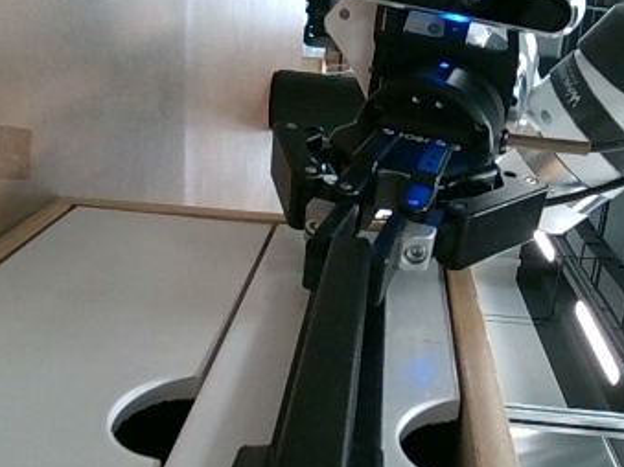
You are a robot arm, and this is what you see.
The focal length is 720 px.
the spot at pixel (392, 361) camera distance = 244 millimetres
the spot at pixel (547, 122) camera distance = 448 millimetres
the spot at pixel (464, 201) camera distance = 306 millimetres
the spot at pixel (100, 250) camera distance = 318 millimetres
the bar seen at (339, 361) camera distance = 166 millimetres
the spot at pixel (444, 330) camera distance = 266 millimetres
